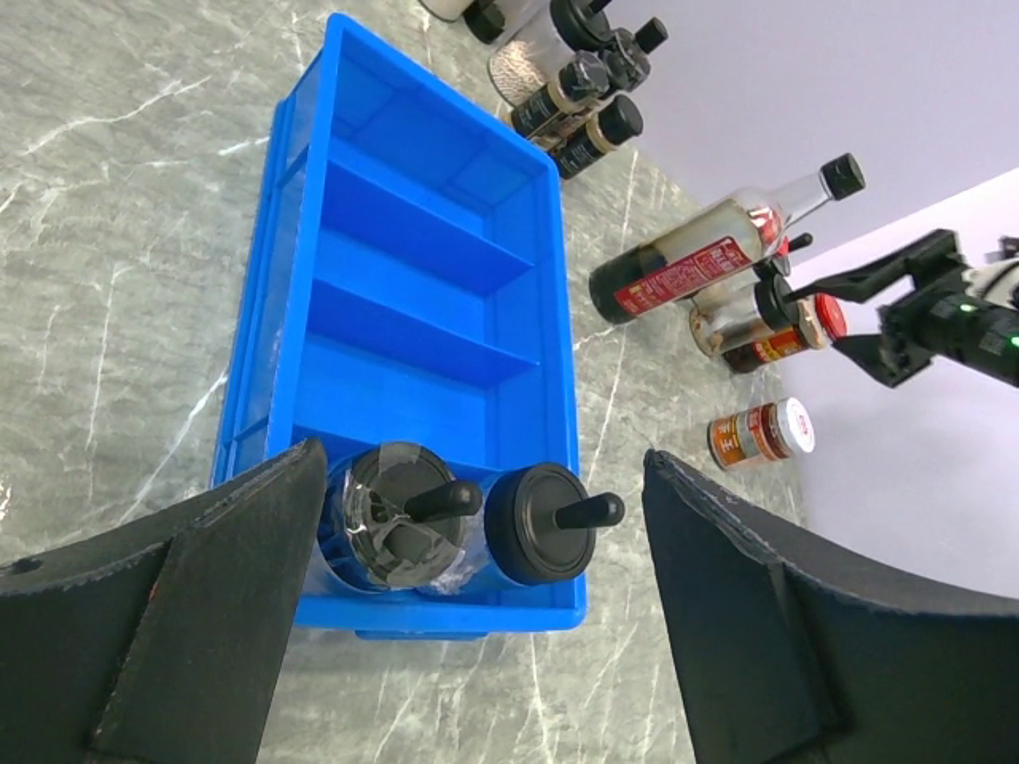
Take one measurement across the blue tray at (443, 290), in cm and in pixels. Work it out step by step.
Actual size: about 21.4 cm
Endpoints: (252, 249), (563, 243)
Size in pixels = sqrt((563 - 252)^2 + (249 - 243)^2) = 311 px
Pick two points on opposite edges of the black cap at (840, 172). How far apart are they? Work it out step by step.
Actual size: about 3.0 cm
Endpoints: (834, 159), (851, 193)
Size in pixels = sqrt((851 - 834)^2 + (193 - 159)^2) = 38 px
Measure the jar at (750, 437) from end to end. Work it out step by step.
Actual size: about 10.7 cm
Endpoints: (709, 448), (809, 422)
Size in pixels = sqrt((809 - 709)^2 + (448 - 422)^2) = 103 px
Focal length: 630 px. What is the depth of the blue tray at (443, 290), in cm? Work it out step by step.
Depth = focal length * actual size / size in pixels = 630 * 21.4 / 311 = 43.4 cm
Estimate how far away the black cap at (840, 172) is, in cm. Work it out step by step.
Depth = focal length * actual size / size in pixels = 630 * 3.0 / 38 = 49.7 cm
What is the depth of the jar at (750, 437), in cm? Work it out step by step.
Depth = focal length * actual size / size in pixels = 630 * 10.7 / 103 = 65.4 cm
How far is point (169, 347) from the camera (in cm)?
32.9
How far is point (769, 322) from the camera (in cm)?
70.3
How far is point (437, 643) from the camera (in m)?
0.385
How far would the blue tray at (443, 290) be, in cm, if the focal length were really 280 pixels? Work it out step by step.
Depth = focal length * actual size / size in pixels = 280 * 21.4 / 311 = 19.3 cm
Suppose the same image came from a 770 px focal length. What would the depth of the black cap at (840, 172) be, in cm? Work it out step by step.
Depth = focal length * actual size / size in pixels = 770 * 3.0 / 38 = 60.8 cm
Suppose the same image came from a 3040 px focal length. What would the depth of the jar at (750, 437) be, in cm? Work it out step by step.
Depth = focal length * actual size / size in pixels = 3040 * 10.7 / 103 = 315.8 cm
